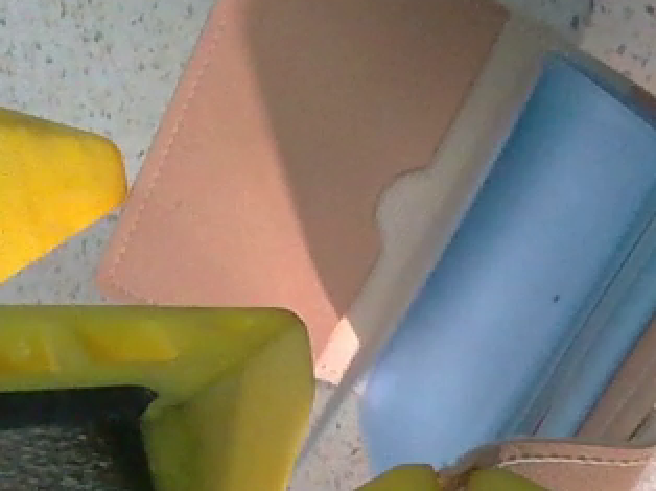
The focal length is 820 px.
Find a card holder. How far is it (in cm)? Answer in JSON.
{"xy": [366, 166], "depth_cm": 19.1}
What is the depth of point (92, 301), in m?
0.270
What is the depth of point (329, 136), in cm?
18.7
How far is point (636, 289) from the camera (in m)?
0.131
